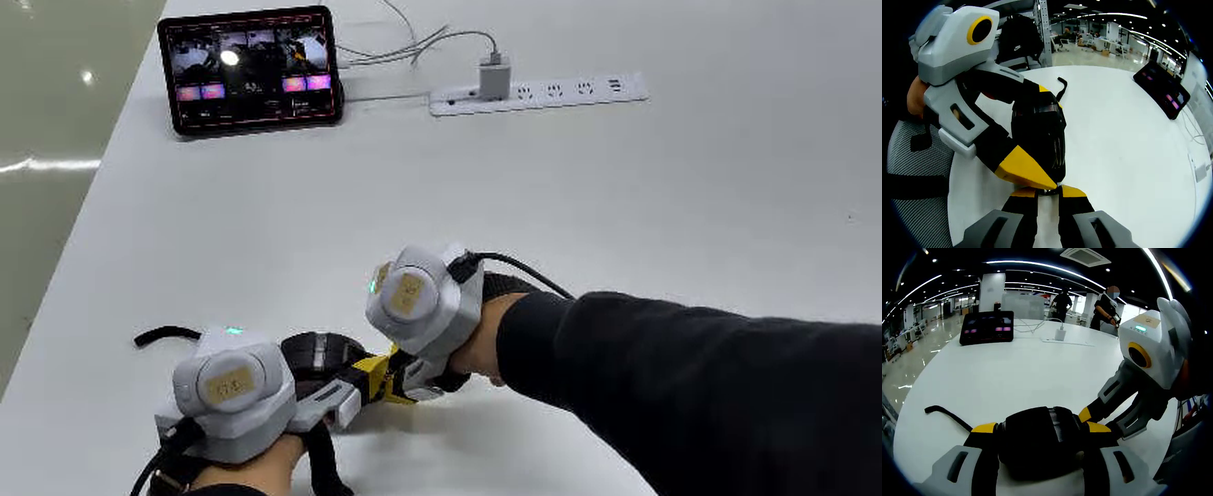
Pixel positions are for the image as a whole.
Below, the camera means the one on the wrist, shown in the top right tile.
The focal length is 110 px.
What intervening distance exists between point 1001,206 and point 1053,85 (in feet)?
0.949

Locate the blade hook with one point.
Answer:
(1048, 190)

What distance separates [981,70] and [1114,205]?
9.07 inches

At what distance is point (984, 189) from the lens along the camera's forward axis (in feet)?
0.427

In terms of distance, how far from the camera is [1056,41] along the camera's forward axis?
9.551 feet

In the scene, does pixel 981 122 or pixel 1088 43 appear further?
pixel 1088 43

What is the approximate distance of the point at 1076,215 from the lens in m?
0.051

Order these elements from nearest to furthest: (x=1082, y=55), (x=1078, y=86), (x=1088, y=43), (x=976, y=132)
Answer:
(x=976, y=132) < (x=1078, y=86) < (x=1082, y=55) < (x=1088, y=43)

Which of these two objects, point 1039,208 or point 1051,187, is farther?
point 1039,208

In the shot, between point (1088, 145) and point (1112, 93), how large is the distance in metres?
0.177

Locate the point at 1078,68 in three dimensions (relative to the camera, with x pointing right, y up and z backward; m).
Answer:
(0.109, 0.233, -0.343)

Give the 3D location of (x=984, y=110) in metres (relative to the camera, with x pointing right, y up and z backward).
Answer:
(-0.167, 0.055, -0.247)

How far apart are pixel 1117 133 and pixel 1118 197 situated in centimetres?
10.8

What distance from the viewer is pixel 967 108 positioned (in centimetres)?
6.4

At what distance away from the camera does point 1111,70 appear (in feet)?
1.122

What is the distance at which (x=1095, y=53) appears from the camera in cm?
264.3

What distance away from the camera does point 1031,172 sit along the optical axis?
6.8 cm

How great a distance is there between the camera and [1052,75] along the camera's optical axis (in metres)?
0.314
